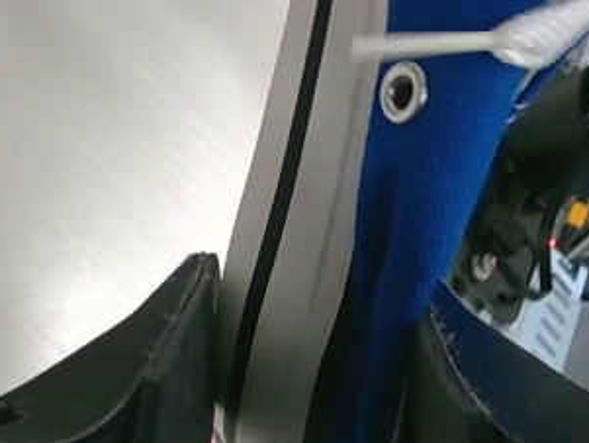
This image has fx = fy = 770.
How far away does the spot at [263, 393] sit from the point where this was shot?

Approximately 13.2 cm

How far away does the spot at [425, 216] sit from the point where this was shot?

Approximately 11.0 cm

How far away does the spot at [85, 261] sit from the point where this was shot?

Approximately 27.5 cm

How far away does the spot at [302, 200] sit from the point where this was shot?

Approximately 12.6 cm

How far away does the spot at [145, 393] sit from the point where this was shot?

Approximately 8.4 cm

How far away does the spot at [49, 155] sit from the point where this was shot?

Approximately 27.5 cm

